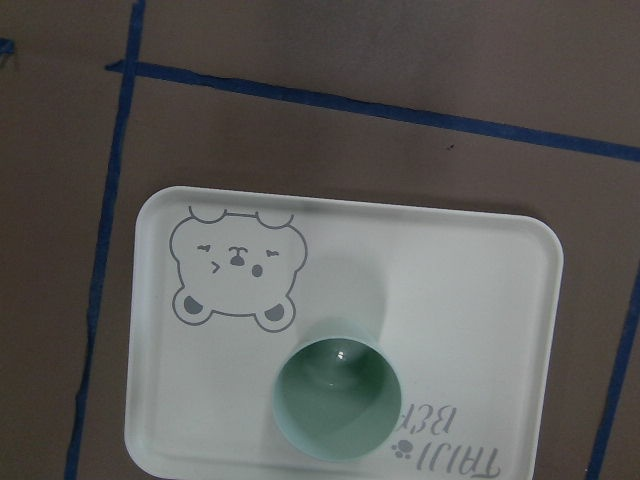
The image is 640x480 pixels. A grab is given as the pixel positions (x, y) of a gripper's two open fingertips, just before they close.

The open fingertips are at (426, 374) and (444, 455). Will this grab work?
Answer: No

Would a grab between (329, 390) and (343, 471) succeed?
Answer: Yes

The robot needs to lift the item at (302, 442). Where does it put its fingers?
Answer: [[267, 390], [406, 409]]

